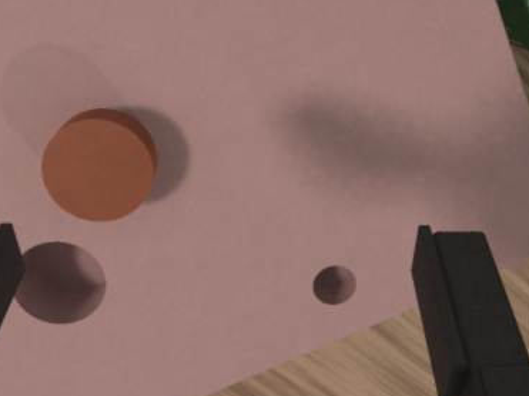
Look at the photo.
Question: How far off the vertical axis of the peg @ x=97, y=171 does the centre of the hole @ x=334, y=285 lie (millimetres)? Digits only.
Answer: 74

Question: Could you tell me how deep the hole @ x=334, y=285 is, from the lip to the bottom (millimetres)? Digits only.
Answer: 11

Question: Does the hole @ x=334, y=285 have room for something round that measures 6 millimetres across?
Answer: Yes.

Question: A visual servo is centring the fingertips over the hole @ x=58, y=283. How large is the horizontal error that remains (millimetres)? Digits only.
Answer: 64

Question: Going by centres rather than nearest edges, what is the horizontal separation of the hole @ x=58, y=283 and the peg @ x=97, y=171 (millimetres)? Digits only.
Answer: 39

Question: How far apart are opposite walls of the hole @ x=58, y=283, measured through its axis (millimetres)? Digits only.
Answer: 26

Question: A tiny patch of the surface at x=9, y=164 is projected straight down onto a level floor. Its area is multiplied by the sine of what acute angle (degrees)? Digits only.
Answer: 90

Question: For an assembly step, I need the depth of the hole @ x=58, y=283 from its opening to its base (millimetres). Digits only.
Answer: 18

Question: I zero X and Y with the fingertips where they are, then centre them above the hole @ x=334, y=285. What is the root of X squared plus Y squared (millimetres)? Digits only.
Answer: 58

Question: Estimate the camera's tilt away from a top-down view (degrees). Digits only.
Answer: 22

